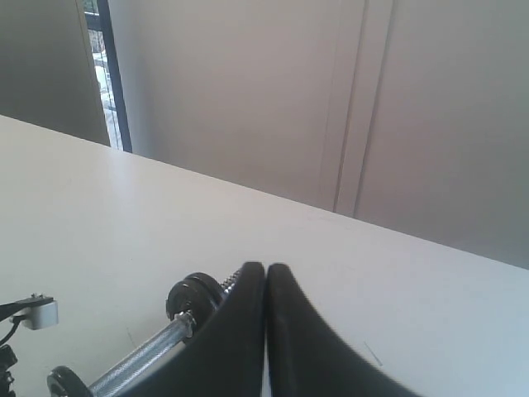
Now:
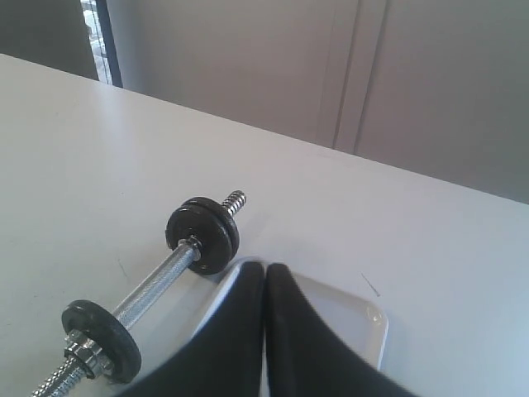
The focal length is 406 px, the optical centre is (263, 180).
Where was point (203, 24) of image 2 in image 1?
[210, 91]
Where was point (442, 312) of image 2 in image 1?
[441, 382]
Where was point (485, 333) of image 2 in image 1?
out of view
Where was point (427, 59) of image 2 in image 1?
[420, 126]
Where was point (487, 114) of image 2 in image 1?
[479, 178]
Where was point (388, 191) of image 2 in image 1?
[386, 256]
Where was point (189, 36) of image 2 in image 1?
[197, 101]
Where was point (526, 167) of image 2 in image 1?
[520, 229]
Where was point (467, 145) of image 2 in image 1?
[462, 206]
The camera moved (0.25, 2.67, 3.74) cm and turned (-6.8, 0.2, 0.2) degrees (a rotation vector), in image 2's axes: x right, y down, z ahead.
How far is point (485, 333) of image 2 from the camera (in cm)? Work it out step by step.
Match in image 1: out of view, so can't triangulate
Depth ≈ 45.2 cm
